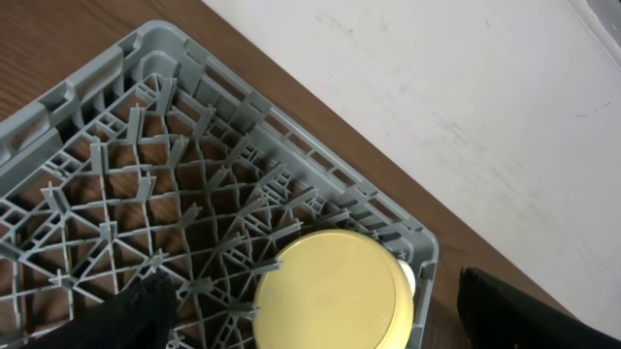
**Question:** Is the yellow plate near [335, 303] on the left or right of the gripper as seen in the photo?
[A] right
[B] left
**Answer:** A

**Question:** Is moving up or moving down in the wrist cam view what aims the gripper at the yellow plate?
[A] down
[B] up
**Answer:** A

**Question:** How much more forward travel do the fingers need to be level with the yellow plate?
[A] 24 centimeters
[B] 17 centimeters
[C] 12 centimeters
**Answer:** B

